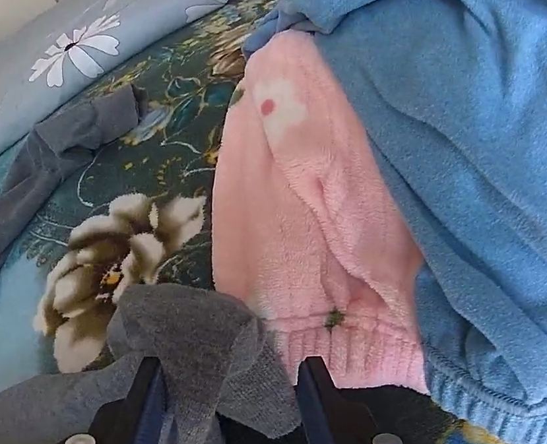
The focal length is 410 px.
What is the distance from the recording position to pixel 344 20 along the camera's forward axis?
0.160m

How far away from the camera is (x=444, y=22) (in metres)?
0.124

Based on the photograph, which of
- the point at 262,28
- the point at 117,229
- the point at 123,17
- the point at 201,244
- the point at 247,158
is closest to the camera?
the point at 247,158

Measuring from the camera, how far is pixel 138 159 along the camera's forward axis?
36.9cm

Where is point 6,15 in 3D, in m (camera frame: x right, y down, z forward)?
(-1.127, -0.960, 1.337)

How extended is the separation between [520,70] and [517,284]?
0.066 meters

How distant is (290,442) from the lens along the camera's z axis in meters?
0.175

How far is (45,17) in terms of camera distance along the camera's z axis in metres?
1.093

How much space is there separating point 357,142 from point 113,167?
29.5cm

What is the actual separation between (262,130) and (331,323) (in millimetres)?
95

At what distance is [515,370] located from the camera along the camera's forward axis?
9.9 centimetres

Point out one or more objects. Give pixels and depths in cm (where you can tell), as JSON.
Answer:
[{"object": "daisy-print quilt", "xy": [99, 26], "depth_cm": 58.8}, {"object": "grey garment", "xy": [204, 336]}, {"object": "pink fleece garment", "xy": [309, 220], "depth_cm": 17.7}]

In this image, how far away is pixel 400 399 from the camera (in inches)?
6.75

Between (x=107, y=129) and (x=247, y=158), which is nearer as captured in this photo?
(x=247, y=158)

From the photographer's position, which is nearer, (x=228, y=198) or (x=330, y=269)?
(x=330, y=269)

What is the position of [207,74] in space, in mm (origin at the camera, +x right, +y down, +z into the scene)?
(-69, -164, 426)

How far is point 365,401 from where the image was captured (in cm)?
17.6

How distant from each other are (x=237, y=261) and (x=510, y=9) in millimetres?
154
